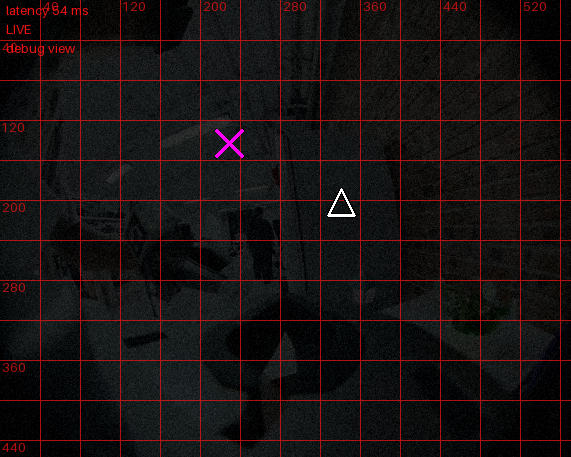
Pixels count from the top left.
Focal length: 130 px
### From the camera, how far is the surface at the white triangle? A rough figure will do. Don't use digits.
fifty-four centimetres

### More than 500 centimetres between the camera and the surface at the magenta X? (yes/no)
no

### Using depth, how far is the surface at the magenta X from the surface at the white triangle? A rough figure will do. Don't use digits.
two hundred sixty-nine centimetres

